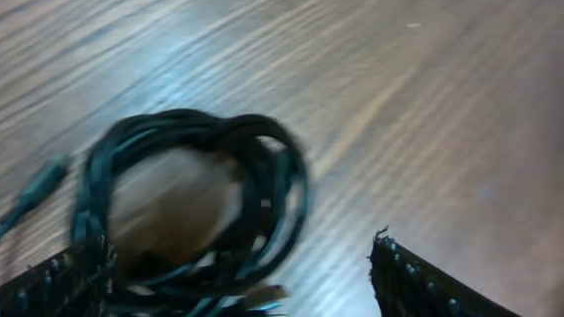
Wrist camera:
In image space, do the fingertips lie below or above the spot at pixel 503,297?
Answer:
In the camera image, the fingertips are above the spot at pixel 503,297.
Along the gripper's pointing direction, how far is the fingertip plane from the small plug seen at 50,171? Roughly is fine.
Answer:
Roughly 3 inches ahead of the tips.
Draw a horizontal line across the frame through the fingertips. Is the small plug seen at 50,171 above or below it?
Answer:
The small plug seen at 50,171 appears above the fingertips in the frame.
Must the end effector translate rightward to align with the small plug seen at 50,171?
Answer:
No.
